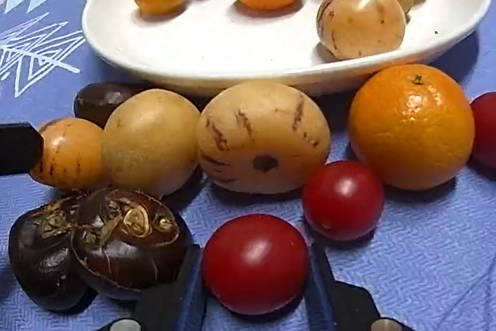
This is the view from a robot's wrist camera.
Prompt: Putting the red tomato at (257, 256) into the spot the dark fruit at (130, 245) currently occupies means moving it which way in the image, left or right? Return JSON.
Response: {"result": "left"}

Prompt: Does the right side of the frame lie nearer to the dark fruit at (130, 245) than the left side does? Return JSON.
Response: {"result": "no"}

